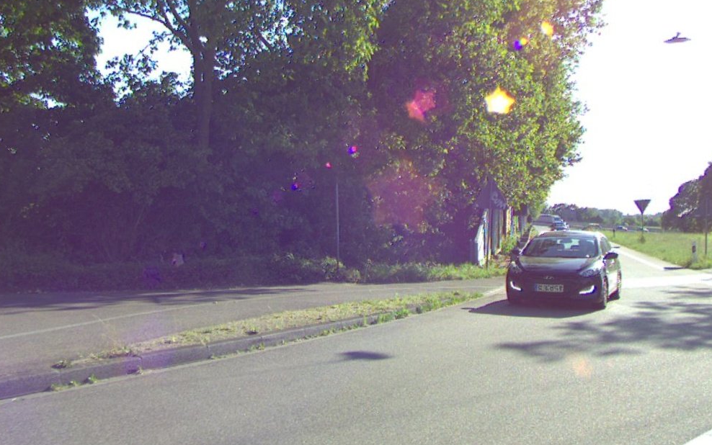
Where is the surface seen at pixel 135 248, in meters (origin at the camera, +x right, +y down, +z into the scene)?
(-5.43, 0.63, 17.13)

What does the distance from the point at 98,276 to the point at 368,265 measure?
9.35m

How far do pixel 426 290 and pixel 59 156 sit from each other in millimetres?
8972

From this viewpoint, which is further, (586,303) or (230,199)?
(230,199)

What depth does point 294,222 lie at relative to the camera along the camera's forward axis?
20.0m

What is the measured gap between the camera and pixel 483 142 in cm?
2852

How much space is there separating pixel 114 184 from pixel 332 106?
7461 mm

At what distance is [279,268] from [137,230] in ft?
12.2

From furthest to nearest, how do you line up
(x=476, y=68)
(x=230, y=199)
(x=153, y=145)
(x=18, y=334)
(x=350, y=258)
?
(x=476, y=68), (x=350, y=258), (x=230, y=199), (x=153, y=145), (x=18, y=334)

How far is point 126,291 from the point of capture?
14350 millimetres

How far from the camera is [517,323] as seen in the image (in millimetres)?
11580

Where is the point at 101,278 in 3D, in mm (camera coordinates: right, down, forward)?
(-5477, 1174, 14856)

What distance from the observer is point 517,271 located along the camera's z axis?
14926 millimetres

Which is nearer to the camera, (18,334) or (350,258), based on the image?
(18,334)

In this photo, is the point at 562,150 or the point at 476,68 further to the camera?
the point at 562,150

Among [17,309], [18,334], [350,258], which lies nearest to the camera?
[18,334]

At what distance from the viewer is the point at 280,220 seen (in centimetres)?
1992

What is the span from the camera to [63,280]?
14318mm

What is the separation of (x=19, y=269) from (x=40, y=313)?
167 inches

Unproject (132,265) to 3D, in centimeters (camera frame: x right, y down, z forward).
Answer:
(-493, 92, 1530)

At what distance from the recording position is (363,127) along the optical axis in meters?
23.9

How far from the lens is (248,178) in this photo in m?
19.5

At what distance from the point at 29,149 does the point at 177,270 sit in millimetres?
4907
